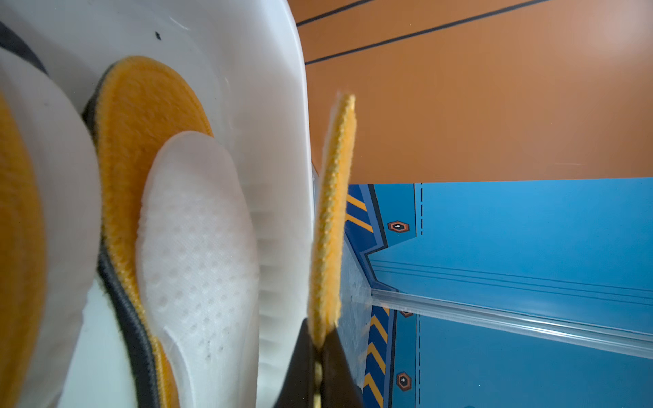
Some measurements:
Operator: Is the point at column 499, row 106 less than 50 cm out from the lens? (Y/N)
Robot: Y
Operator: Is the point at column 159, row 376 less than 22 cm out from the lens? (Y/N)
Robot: Y
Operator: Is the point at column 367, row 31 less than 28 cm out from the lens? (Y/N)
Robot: Y
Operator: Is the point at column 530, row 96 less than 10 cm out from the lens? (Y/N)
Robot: N
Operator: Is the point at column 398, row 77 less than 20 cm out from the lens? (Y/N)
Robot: N
